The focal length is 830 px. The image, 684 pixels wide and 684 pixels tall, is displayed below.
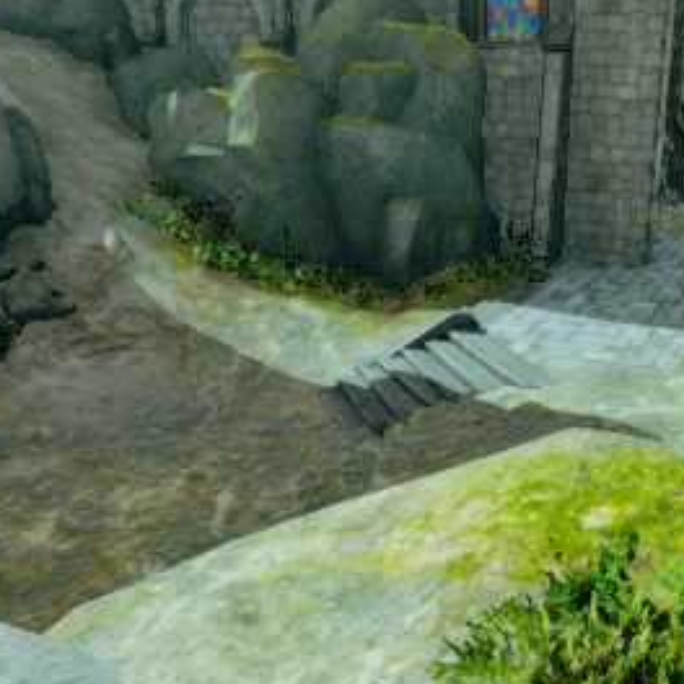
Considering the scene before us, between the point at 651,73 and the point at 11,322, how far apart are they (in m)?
16.9

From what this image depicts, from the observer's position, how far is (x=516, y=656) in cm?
530

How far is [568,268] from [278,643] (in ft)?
58.9

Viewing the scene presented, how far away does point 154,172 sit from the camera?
79.8 ft

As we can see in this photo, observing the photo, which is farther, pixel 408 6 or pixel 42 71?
pixel 42 71

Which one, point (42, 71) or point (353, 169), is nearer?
point (353, 169)

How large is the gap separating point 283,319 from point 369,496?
10.0 metres

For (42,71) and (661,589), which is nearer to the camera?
(661,589)

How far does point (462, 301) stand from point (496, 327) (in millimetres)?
3009

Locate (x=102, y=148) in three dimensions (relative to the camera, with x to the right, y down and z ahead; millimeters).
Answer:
(-5989, -4969, 24132)

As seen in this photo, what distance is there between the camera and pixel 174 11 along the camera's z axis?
95.2ft

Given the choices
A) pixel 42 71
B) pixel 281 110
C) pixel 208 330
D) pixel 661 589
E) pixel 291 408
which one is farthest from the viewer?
pixel 42 71

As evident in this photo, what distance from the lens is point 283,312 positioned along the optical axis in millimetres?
20684

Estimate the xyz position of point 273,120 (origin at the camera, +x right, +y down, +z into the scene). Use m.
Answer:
(-1.54, -5.70, 23.06)

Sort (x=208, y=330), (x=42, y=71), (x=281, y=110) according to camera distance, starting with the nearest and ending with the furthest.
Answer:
(x=208, y=330)
(x=281, y=110)
(x=42, y=71)

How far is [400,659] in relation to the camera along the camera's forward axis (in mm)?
6254

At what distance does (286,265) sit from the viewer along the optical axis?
22114 mm

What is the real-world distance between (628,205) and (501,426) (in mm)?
13493

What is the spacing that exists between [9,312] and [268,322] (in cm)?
530

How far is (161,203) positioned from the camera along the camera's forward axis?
2348 centimetres

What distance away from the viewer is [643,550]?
679cm

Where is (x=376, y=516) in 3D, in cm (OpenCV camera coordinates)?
(46, 205, 960)

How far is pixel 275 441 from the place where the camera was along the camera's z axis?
49.0 ft
